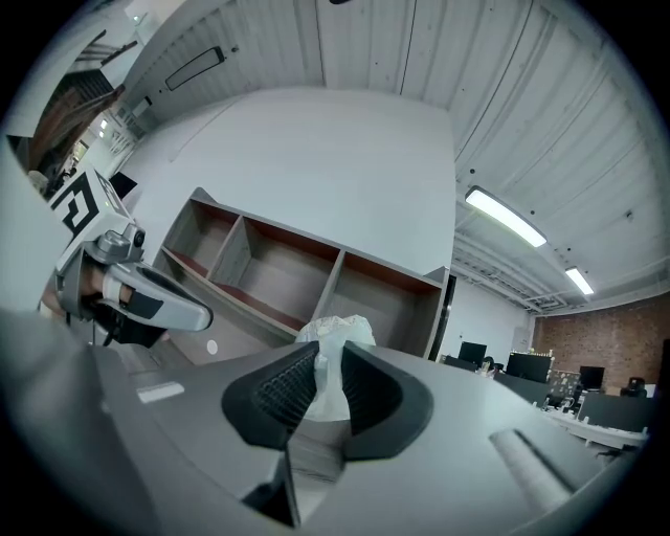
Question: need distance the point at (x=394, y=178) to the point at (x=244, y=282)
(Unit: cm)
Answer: Approx. 68.4 cm.

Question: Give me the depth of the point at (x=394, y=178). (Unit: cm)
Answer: Approx. 57.4 cm.

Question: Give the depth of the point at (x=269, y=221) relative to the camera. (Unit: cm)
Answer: Approx. 38.8 cm.

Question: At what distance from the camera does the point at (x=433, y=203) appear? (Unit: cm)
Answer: Approx. 53.8 cm.

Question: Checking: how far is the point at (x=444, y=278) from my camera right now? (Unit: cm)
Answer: Approx. 32.8 cm.

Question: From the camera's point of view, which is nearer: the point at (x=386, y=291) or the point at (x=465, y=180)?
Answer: The point at (x=386, y=291).

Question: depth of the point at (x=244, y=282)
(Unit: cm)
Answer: Approx. 47.9 cm.

